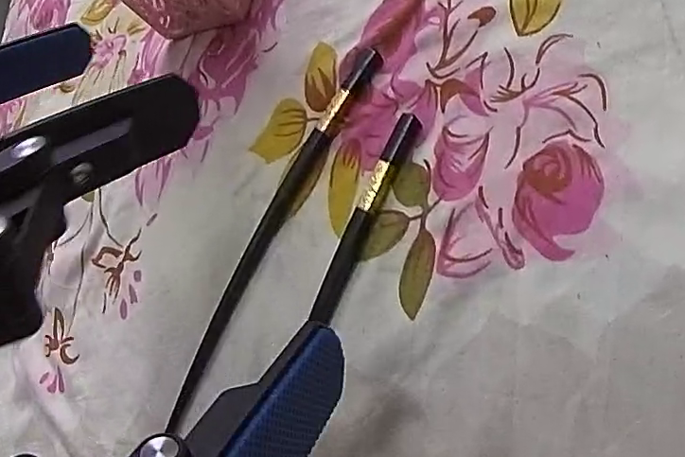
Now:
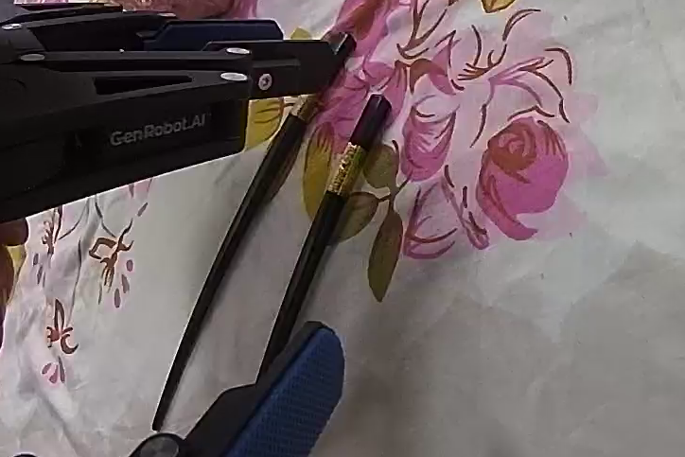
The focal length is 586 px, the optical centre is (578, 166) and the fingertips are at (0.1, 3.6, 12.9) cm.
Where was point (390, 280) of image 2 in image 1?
[423, 298]
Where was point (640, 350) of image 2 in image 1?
[675, 366]
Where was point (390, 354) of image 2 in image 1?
[422, 371]
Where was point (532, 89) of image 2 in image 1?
[566, 113]
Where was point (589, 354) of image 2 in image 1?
[625, 370]
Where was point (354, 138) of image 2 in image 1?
[383, 155]
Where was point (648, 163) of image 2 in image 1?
[682, 187]
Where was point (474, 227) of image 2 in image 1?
[510, 247]
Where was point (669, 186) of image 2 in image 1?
out of view
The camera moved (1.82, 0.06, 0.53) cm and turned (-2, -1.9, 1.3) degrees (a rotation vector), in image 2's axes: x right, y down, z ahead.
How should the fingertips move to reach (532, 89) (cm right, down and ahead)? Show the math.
Same point in image 1: (566, 113)
Lens distortion: small
With the camera's turn undone = (566, 113) rotated by (2, 1.9, -1.3) degrees = (584, 92)
Shift in x = 584 - 532 = 52 px
Pixels from centre = 584 - 578 = 6 px
Depth = (focal length × move right - pixels from centre × move ahead) / shift = (586 × 1.82 - 6 × 0.53) / 52 = (1066.52 - 3.18) / 52 = 1063.34 / 52 = 20.4 cm
Right of the camera = (x - centre x) × depth / focal length = (532 - 578) × 20.4 / 586 = -1.6 cm
Down from the camera = (y - centre y) × depth / focal length = (89 - 166) × 20.4 / 586 = -2.7 cm
Offset = (right, down, depth) - fingertips = (-1.6, -2.7, 20.4) - (0.1, 3.6, 12.9) = (-1.7, -6.3, 7.5) cm
Between the fingers? no
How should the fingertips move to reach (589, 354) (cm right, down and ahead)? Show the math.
Same point in image 1: (625, 370)
Lens distortion: small
With the camera's turn undone = (625, 370) rotated by (2, 1.9, -1.3) degrees = (648, 347)
Shift in x = 648 - 589 = 59 px
Pixels from centre = 648 - 578 = 70 px
Depth = (focal length × move right - pixels from centre × move ahead) / shift = (586 × 1.82 - 70 × 0.53) / 59 = (1066.52 - 37.1) / 59 = 1029.42 / 59 = 17.4 cm
Right of the camera ≈ 0.4 cm
Down from the camera ≈ 5.8 cm
Offset = (right, down, depth) - fingertips = (0.4, 5.8, 17.4) - (0.1, 3.6, 12.9) = (0.3, 2.2, 4.5) cm
Between the fingers? no
